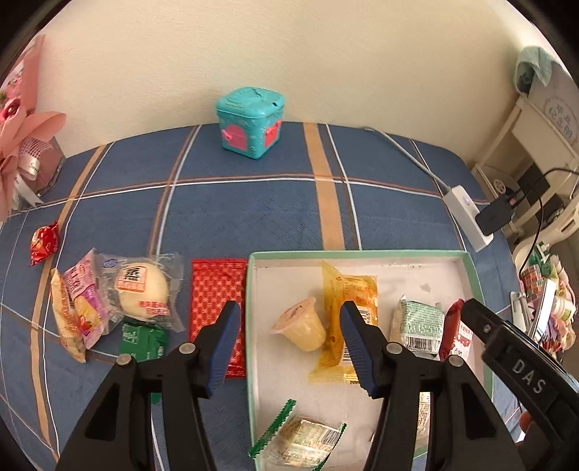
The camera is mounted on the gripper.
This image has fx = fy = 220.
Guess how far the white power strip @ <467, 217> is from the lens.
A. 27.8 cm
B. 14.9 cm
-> A
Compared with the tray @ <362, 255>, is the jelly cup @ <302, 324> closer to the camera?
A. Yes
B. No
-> A
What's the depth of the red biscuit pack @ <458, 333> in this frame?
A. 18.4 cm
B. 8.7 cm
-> A
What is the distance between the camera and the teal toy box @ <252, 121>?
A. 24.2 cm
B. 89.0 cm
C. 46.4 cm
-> A
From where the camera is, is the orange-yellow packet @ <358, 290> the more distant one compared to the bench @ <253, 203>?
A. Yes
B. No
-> B
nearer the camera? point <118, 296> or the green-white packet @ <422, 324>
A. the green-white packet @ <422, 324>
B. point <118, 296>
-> B
